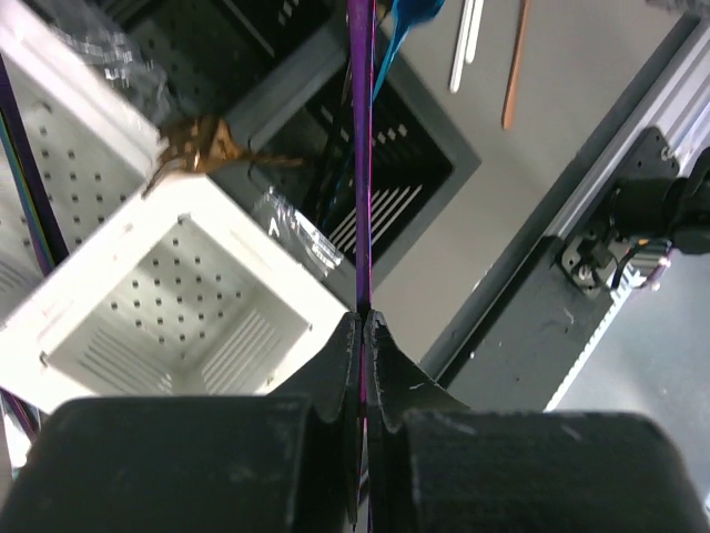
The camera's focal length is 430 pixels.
Query: How much distance separates the camera from the surface at [381, 46]? In m, please.
Result: 0.197
Query: What's the depth to the surface at [446, 455]? In m, please.
Result: 0.031
Query: What's the camera depth reading for the surface at [462, 84]? In m, please.
Result: 0.372
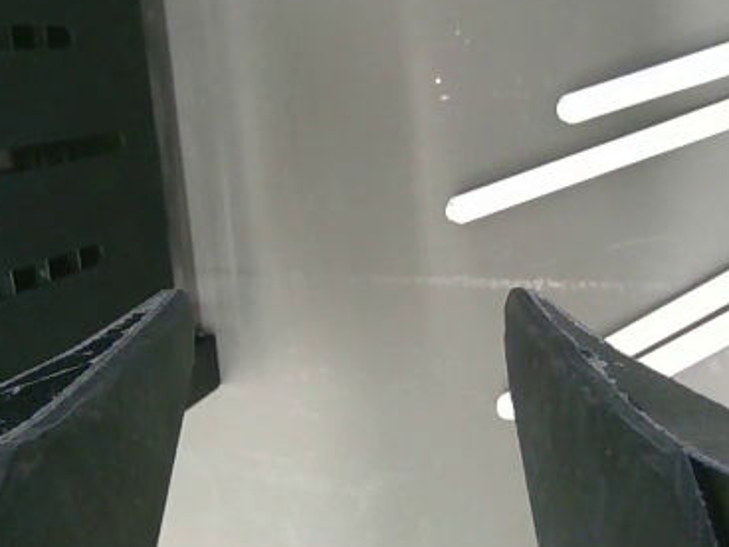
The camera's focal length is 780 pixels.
Query: How much distance separates the camera from the surface at [294, 167]? In m, please.
Result: 0.252
Query: What's the depth to the surface at [628, 442]? In m, please.
Result: 0.084
Query: What's the camera depth reading for the surface at [272, 127]? In m, please.
Result: 0.251
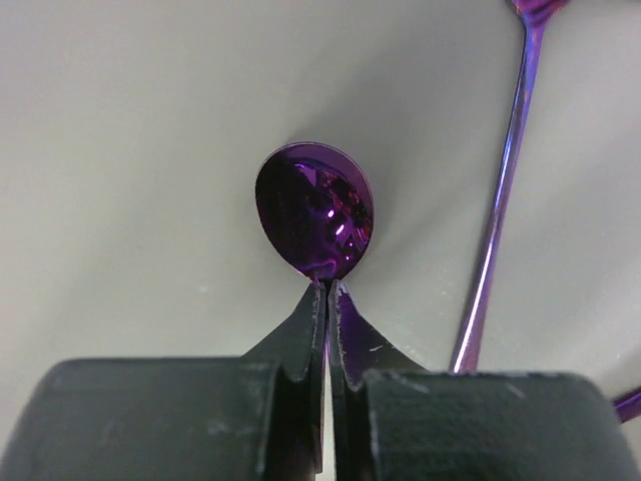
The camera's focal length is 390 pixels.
Query: How much distance separates the camera from the surface at [124, 262]? In m, please.
Result: 0.158
Query: What's the depth to the surface at [590, 83]? In m, please.
Result: 0.131
Query: What's the camera depth reading for the surface at [507, 85]? In m, please.
Result: 0.133
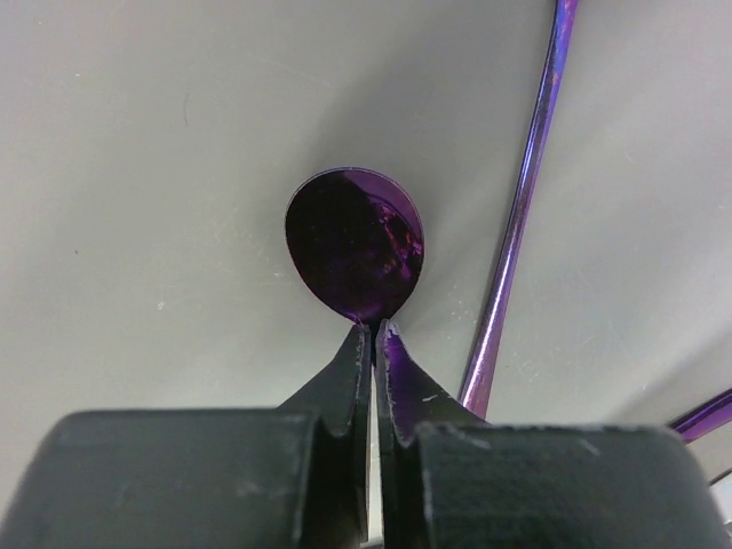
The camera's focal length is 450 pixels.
Query: How much distance separates the camera from the surface at [553, 113]? In m, please.
Result: 0.128
Query: What's the depth to the surface at [81, 209]? In m, please.
Result: 0.135
Query: What's the camera depth reading for the surface at [14, 299]? In m, please.
Result: 0.144
